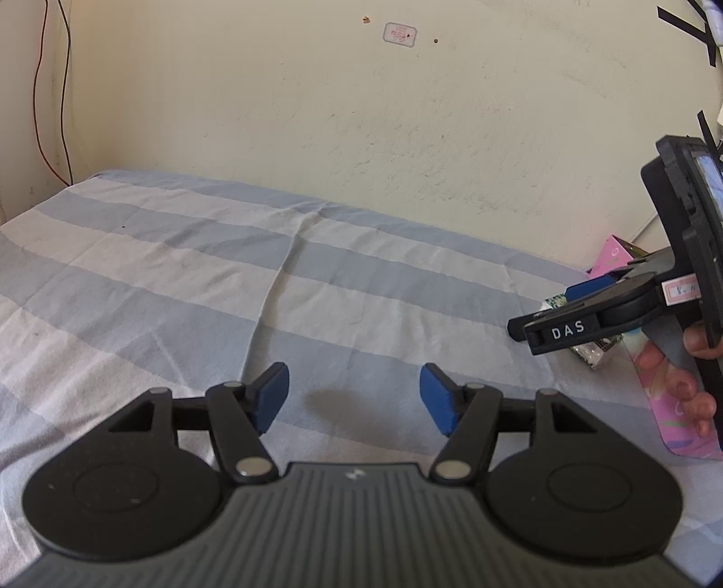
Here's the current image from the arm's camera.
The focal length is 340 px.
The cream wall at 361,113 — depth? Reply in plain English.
Roughly 34.3 cm from the viewpoint.
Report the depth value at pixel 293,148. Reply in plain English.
I'd estimate 37.8 cm.
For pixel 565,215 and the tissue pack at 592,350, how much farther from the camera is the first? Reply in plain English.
About 14.7 cm further away.
